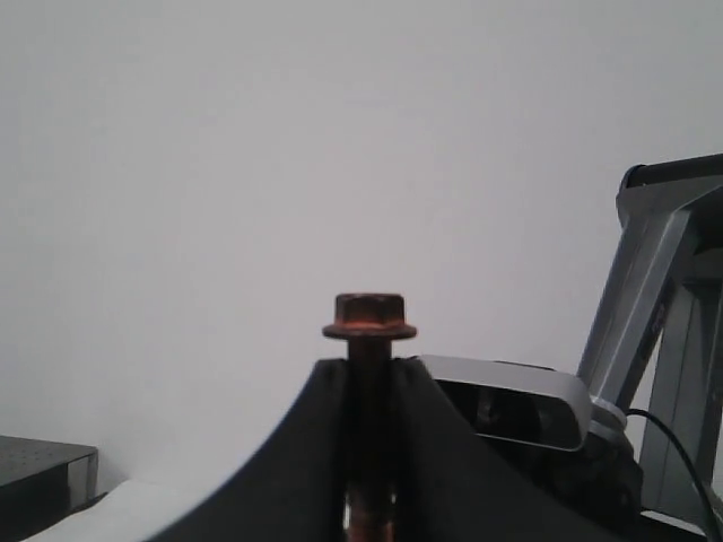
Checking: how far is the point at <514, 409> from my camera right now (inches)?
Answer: 7.9 inches
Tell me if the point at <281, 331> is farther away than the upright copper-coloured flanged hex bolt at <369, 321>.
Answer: Yep
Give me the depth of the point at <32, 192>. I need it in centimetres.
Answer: 89.1 centimetres
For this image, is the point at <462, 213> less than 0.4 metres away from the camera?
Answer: Nope
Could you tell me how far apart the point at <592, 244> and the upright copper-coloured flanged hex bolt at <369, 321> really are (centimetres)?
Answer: 69.1 centimetres
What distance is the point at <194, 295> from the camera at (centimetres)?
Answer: 83.2 centimetres
